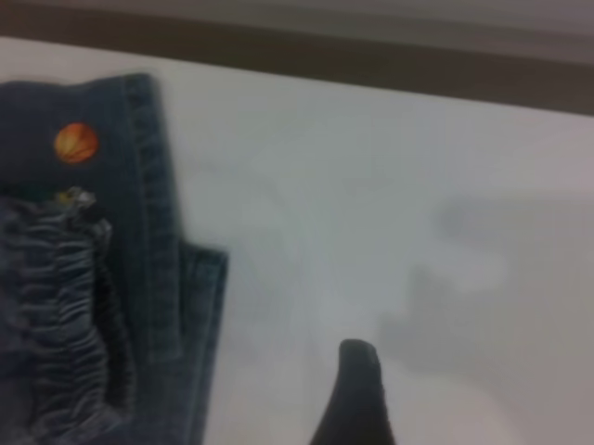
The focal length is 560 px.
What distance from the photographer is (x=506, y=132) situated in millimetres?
364

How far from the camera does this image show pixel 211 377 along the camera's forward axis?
0.370m

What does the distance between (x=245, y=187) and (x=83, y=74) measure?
149 millimetres

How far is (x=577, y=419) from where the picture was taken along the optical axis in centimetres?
33.8

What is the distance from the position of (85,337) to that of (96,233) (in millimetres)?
68

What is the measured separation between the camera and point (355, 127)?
379 millimetres

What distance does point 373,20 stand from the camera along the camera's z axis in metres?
0.395

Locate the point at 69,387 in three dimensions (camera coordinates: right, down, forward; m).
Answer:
(-0.133, 0.096, 0.341)

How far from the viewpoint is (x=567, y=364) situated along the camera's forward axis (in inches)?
13.48

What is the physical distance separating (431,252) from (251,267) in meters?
0.118

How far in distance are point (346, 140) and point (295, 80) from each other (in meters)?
0.056

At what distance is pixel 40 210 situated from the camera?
0.371 meters

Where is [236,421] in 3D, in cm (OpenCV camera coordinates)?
(-3.6, 12.5, 36.6)

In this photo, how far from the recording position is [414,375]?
354mm

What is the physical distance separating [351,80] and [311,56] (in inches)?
1.35

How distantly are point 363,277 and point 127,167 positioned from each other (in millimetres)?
176

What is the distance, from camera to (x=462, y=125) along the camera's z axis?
0.369 m

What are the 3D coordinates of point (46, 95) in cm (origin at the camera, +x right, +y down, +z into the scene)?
(-17.8, -9.6, 41.4)
